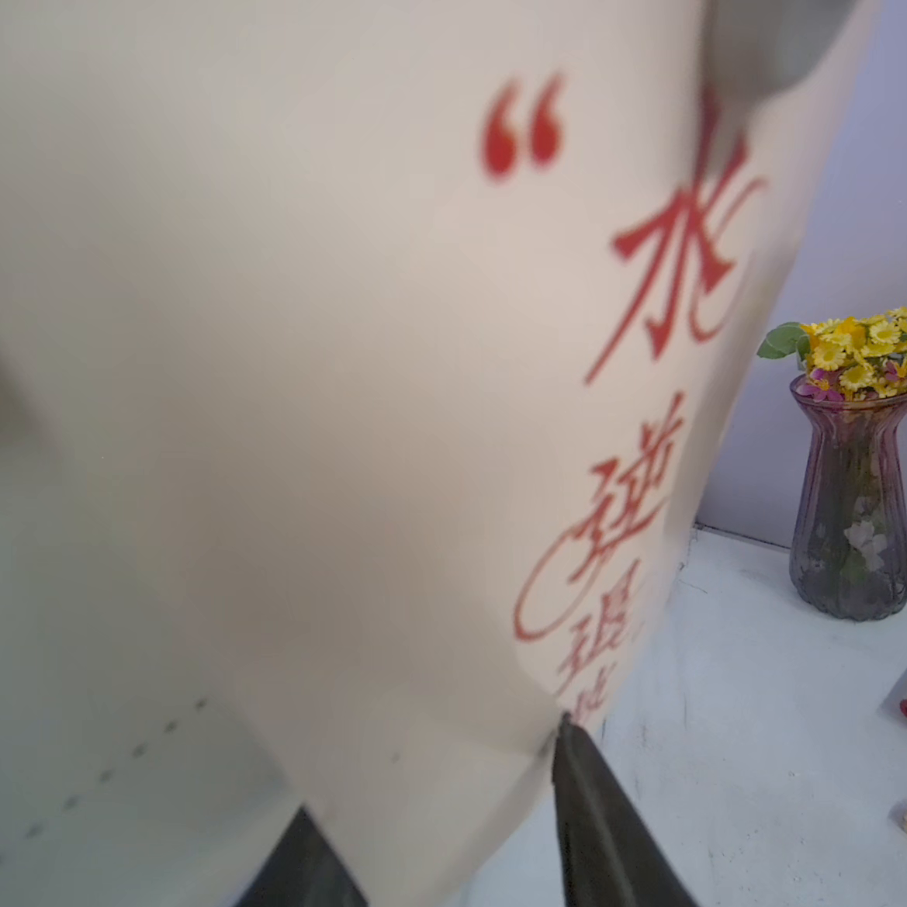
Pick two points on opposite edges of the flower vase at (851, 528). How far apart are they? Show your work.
Actual size ~ 20.5 cm
Endpoints: (849, 618), (856, 401)
Apparent size = sqrt((856 - 849)**2 + (618 - 401)**2) = 217 px
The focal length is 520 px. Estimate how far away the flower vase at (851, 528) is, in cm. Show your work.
Distance from the camera = focal length * actual size / apparent size = 520 * 20.5 / 217 = 49.1 cm
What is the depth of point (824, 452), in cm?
48.0
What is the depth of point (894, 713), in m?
0.42
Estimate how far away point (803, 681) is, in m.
0.46
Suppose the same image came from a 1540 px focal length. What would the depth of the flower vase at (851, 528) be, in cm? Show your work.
Distance from the camera = focal length * actual size / apparent size = 1540 * 20.5 / 217 = 145.5 cm
